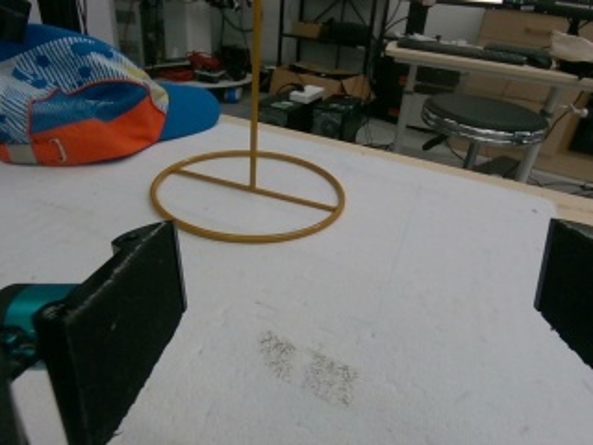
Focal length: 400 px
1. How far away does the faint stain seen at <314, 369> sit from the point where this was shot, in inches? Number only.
7.5
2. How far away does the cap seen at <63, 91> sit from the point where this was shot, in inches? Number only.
14.1
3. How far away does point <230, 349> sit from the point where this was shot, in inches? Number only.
7.8
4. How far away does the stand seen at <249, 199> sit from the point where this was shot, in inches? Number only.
13.0
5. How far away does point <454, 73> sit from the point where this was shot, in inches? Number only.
98.6
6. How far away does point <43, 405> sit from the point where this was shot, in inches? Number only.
6.6
